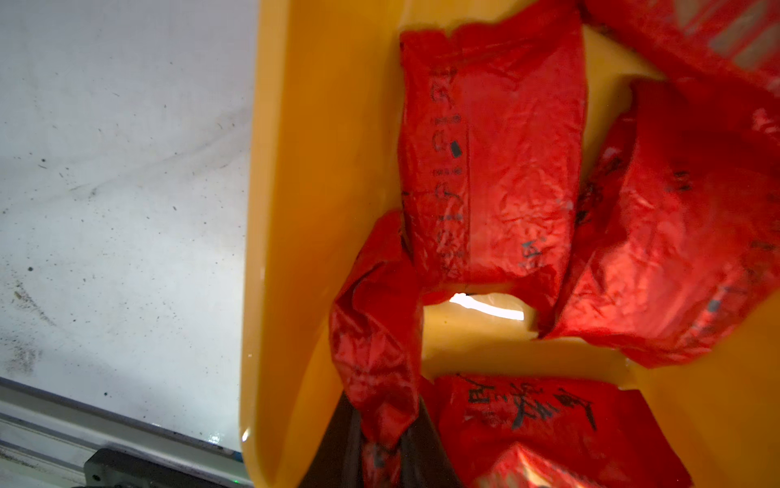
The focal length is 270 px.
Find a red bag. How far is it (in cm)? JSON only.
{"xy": [494, 107], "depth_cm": 8.3}
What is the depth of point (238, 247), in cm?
13.6
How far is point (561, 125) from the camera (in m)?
0.082
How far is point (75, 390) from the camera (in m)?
0.183
